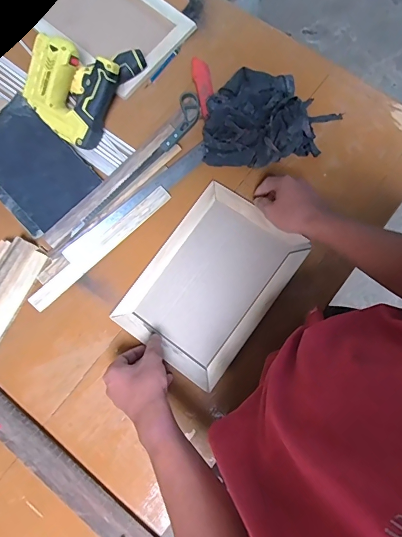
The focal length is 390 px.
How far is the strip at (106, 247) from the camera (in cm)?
66.3
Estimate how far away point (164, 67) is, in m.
0.741
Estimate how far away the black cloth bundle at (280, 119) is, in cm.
67.8
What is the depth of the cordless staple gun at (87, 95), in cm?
67.5
